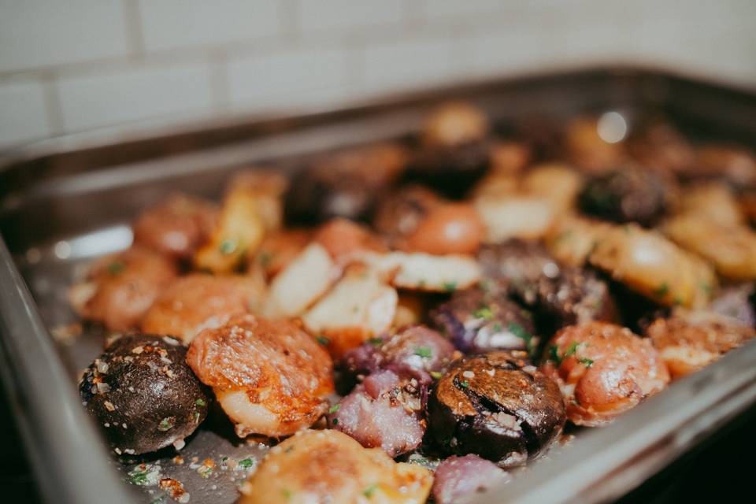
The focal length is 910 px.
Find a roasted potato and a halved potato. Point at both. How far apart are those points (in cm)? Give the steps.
Roasted potato: at (264, 375), depth ≈ 28.6 cm
Halved potato: at (653, 265), depth ≈ 32.2 cm
Gap across the image ≈ 13.8 cm
Depth gap = 32.2 - 28.6 = 3.6 cm
Total distance = √(gap across the image² + depth gap²) = √(13.8² + 3.6²) = 14.3 cm
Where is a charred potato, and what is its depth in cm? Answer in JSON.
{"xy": [495, 409], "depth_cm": 27.5}
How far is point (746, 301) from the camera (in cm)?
35.1
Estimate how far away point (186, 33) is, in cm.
43.4
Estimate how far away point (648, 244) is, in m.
0.33
